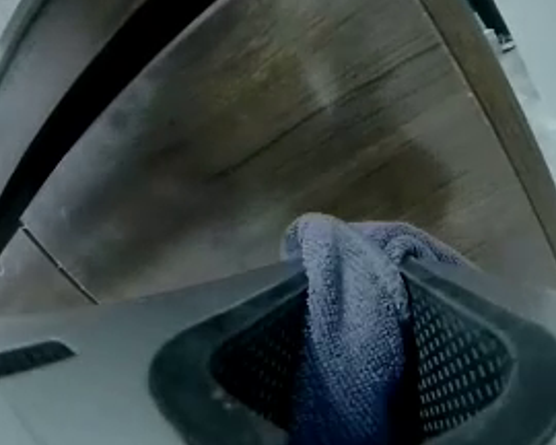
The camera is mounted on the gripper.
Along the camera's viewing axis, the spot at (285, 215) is 193 mm out.
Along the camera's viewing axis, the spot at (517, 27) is 602 mm out.
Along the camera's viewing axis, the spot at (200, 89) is 157 mm out.
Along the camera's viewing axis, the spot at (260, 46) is 136 mm out.
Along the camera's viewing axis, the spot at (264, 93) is 150 mm out.
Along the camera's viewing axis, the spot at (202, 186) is 194 mm out.
